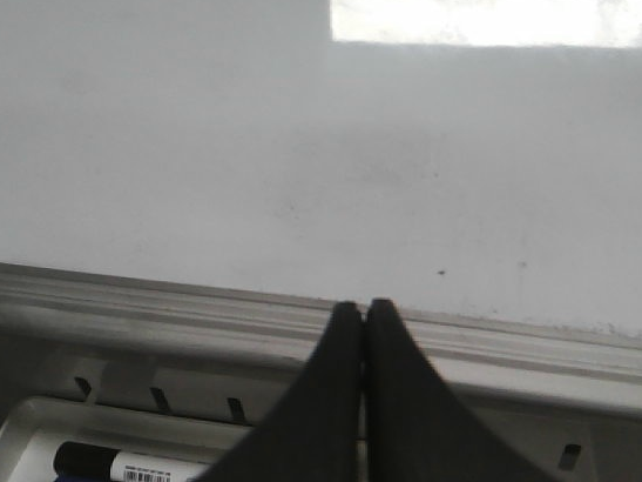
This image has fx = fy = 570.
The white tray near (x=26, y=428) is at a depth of 28.2 cm.
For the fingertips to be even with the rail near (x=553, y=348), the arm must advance 6.9 cm.
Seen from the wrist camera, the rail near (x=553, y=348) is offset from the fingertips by 6.4 cm right.
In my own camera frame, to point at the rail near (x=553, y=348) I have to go down.
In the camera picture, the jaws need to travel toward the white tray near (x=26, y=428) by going down.
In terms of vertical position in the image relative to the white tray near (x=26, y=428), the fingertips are further up.
